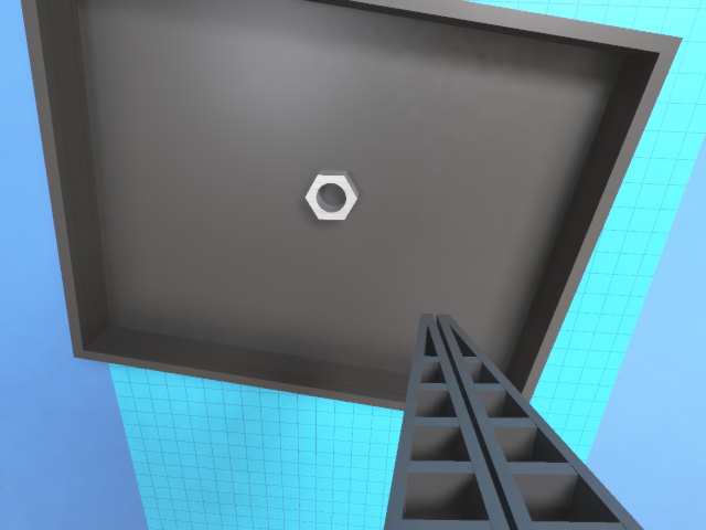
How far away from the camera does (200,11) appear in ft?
0.547

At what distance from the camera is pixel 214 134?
18.6 centimetres

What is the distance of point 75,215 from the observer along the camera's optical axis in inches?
7.40

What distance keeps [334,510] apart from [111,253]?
0.693 feet

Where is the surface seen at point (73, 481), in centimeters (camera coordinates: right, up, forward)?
(-18.8, -14.6, 29.1)

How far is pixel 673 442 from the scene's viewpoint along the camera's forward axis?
245mm

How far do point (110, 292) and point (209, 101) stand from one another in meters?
0.112

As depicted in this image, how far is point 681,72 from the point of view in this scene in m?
0.168

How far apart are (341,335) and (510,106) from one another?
0.132 meters

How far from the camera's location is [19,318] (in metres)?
0.238

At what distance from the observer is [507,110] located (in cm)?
17.4

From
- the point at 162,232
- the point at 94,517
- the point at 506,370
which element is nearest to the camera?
the point at 162,232

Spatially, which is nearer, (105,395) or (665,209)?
(665,209)

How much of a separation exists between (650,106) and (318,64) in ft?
0.399

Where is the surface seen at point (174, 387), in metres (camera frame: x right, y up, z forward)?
(-0.103, -0.070, 0.250)

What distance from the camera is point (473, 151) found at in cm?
18.2

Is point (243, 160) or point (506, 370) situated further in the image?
point (506, 370)
